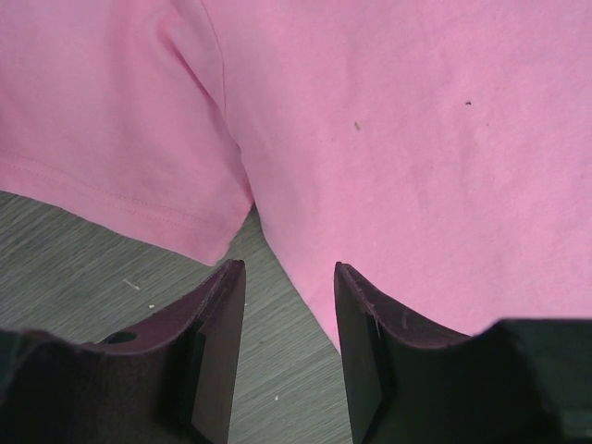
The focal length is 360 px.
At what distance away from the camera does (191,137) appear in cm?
19.3

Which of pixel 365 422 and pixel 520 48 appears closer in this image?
pixel 365 422

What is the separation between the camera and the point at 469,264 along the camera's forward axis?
0.721 feet

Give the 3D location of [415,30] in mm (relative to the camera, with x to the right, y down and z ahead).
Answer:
(61, -98, 184)

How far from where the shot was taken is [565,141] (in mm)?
202

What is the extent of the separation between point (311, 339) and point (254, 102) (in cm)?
14.7

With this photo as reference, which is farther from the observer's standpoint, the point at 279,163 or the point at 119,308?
the point at 119,308

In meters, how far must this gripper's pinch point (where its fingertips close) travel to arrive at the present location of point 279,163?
0.070

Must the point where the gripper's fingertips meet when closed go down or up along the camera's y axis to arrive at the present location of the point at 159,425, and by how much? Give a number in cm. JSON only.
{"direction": "down", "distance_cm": 1.7}

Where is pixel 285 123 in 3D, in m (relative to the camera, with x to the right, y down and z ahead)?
(-0.006, -0.053, 0.192)

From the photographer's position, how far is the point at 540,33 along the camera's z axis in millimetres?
186

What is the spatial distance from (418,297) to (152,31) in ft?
0.683

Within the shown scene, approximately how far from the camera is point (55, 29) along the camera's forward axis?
0.571 feet

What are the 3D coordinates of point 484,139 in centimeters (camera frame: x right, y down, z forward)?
(10.4, -4.7, 20.0)

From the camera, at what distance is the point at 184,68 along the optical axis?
18.3 centimetres

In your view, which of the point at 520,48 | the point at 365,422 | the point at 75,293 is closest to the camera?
the point at 365,422

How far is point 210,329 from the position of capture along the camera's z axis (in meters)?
0.087

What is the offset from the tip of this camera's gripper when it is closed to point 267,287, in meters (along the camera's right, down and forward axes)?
(-0.014, 0.020, 0.070)

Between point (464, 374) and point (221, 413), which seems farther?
point (221, 413)

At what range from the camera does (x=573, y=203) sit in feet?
0.695

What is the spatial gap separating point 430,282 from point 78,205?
0.209 m

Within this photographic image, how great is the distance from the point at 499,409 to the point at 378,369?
0.123 ft

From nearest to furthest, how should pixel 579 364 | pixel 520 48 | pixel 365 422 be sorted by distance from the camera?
pixel 579 364, pixel 365 422, pixel 520 48

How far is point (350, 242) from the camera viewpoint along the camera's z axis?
0.699ft

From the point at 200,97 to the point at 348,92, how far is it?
77mm

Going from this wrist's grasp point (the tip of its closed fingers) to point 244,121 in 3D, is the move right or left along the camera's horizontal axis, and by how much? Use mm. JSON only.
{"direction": "left", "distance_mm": 24}
